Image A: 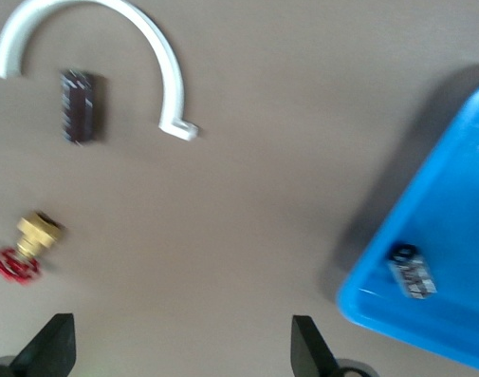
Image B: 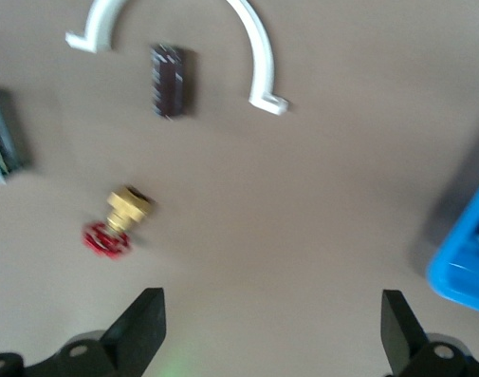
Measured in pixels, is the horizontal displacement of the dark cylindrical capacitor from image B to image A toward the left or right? Left.
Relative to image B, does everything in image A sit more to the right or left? Left.
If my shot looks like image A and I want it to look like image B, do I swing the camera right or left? Left.
